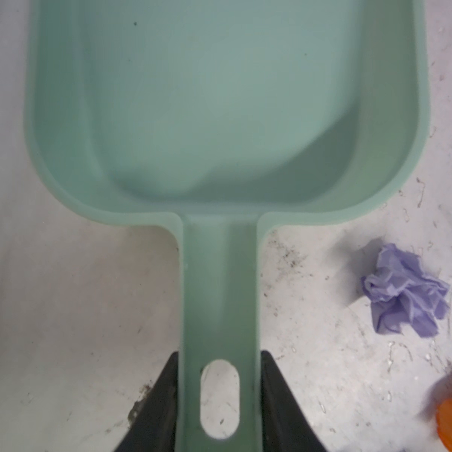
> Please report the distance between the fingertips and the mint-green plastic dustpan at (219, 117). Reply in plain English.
Around 9.8cm to the mint-green plastic dustpan at (219, 117).
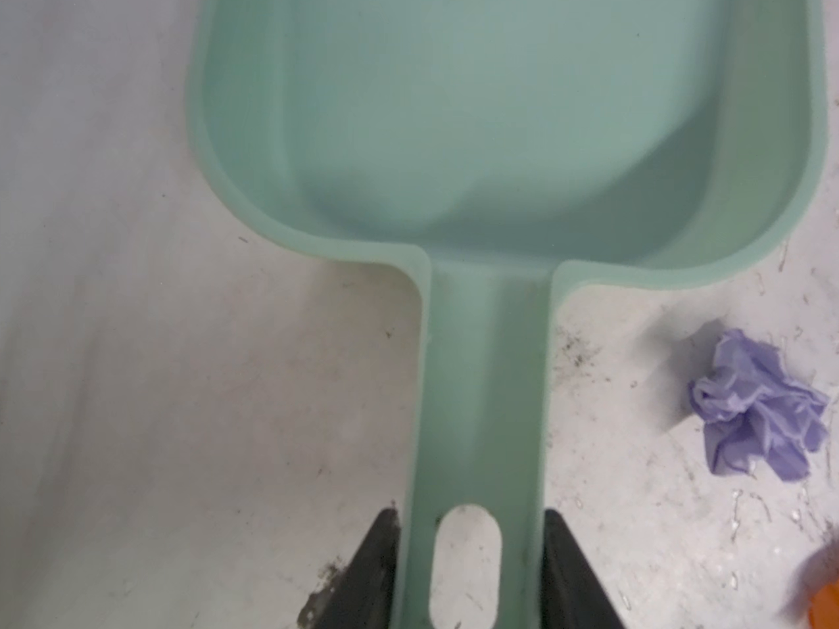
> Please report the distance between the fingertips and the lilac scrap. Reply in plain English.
Around 7.2cm to the lilac scrap.
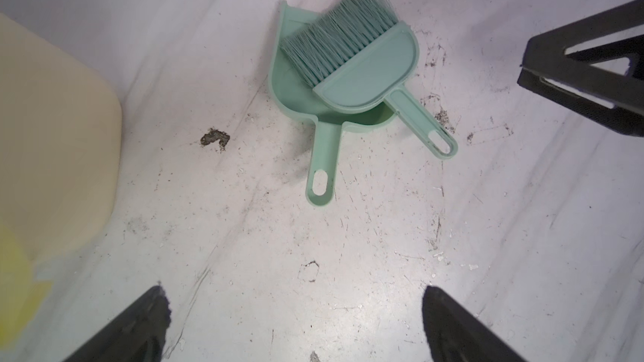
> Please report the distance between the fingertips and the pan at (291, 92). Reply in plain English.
Around 22.3cm to the pan at (291, 92).
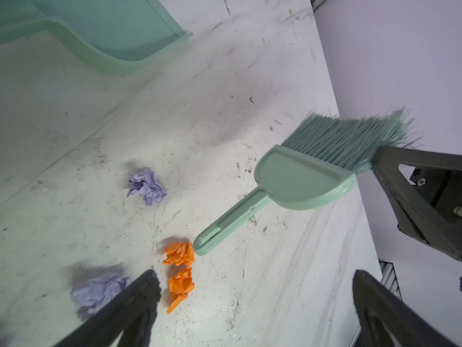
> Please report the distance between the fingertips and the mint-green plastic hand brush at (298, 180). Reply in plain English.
Around 8.3cm to the mint-green plastic hand brush at (298, 180).
